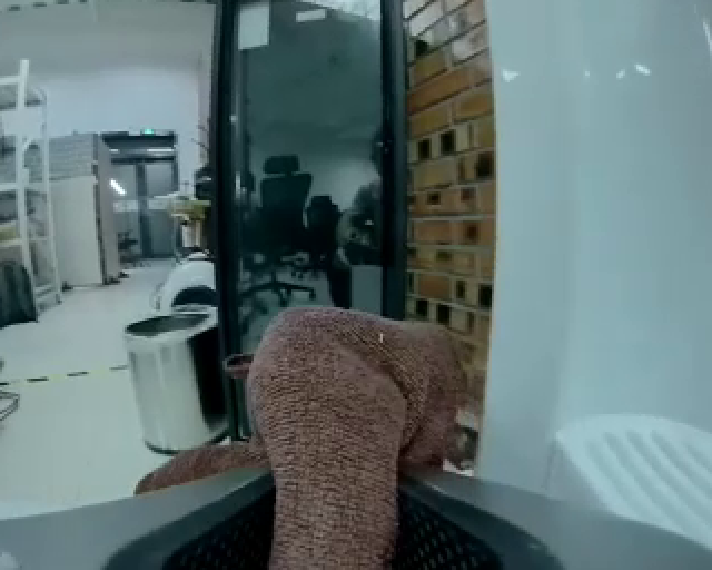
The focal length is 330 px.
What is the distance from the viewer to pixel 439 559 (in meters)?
0.067

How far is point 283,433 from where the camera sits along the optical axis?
0.084 meters

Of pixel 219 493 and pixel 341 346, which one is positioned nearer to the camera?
pixel 219 493

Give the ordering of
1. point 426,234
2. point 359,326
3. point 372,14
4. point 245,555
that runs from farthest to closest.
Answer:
point 426,234 → point 372,14 → point 359,326 → point 245,555

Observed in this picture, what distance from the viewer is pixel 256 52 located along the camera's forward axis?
1.891 ft

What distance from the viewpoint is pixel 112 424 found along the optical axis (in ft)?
2.580

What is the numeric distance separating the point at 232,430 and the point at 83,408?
24.34 inches

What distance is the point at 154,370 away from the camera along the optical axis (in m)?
0.680

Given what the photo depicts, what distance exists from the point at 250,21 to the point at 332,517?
0.804m

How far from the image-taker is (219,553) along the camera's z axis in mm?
61

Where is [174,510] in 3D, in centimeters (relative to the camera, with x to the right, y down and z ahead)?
(-4.1, 5.2, 6.1)

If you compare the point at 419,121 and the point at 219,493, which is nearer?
the point at 219,493

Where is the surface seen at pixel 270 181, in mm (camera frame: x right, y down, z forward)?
(-163, -200, 617)

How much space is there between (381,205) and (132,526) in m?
0.575

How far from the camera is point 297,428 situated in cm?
8.4

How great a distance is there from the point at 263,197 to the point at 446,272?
1.324 ft

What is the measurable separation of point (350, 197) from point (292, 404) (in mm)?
547

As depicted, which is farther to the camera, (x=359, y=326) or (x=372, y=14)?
(x=372, y=14)

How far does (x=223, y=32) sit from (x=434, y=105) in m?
0.463

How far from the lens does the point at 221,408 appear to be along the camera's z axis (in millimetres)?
785

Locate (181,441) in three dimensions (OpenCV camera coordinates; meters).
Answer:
(-0.418, 0.378, 0.699)

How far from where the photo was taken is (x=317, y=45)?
0.561m

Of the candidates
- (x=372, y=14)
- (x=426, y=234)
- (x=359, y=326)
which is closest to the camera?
(x=359, y=326)
